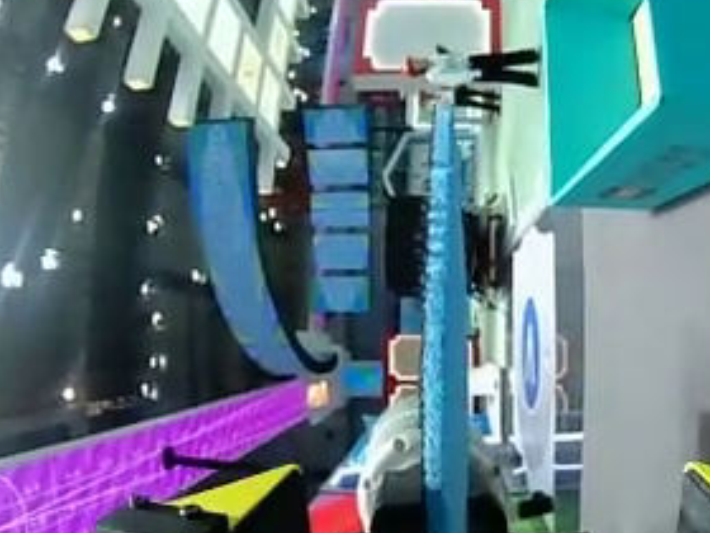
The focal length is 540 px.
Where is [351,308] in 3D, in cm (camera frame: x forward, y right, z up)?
(784.4, -6.2, -60.0)

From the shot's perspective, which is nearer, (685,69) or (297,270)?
(685,69)

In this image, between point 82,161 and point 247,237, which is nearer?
point 82,161

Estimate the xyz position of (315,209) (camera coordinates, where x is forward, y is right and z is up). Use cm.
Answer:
(782.3, -58.6, 82.4)

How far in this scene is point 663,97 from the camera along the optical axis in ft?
0.910

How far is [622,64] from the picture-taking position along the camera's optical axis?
618 millimetres

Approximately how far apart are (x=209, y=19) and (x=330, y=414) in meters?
6.304

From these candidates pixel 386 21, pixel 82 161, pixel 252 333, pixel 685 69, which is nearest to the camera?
pixel 685 69

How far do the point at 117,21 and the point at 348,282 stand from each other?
492.8 cm

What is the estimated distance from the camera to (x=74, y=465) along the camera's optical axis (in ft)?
18.833

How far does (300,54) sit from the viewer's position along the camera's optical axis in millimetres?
8183

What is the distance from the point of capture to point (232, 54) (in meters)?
7.748

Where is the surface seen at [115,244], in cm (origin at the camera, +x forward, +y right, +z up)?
(656.1, -317.5, 29.0)

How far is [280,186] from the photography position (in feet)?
26.113

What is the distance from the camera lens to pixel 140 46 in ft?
21.069

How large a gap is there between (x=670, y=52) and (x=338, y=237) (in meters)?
7.532

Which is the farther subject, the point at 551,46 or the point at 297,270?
the point at 297,270

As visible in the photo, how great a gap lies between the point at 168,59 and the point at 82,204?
8.257ft

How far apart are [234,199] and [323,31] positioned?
119.08 inches

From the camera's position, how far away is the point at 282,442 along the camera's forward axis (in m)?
7.992

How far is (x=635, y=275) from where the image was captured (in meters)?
0.678

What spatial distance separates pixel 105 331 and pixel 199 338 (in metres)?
2.016

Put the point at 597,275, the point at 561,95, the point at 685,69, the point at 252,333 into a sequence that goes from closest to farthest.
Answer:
the point at 685,69
the point at 561,95
the point at 597,275
the point at 252,333
